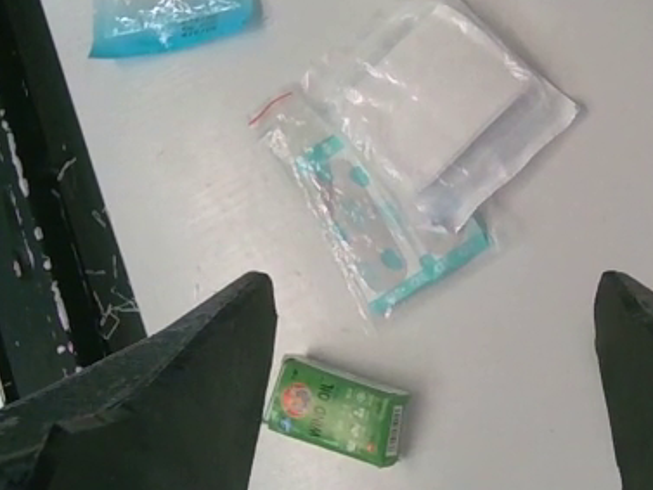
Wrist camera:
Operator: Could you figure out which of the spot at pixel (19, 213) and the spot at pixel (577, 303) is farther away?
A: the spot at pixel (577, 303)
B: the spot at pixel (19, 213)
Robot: B
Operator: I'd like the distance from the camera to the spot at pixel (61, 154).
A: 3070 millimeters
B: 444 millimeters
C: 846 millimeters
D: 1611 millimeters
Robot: B
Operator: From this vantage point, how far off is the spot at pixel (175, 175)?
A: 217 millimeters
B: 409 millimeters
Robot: B
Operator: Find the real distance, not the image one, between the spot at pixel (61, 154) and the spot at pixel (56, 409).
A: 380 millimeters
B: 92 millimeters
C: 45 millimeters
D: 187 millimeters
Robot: A
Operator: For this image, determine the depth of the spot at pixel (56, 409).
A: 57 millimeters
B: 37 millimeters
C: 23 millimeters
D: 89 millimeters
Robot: D
